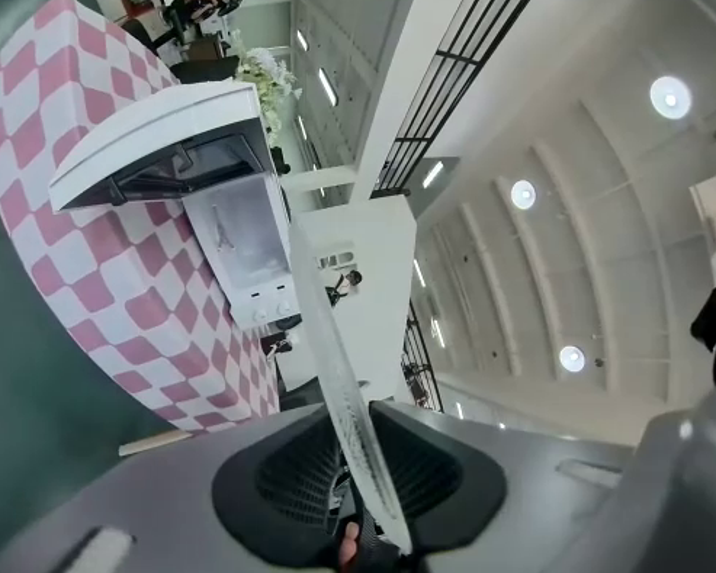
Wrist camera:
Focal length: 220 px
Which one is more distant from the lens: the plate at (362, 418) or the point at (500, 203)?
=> The point at (500, 203) sits farther back.
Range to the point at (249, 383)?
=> 0.60 meters from the camera.
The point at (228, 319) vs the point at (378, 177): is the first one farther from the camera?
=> nope
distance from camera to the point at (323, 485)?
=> Its depth is about 0.06 meters.
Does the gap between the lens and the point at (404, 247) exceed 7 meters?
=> nope
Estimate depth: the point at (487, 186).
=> Somewhere near 4.39 meters.
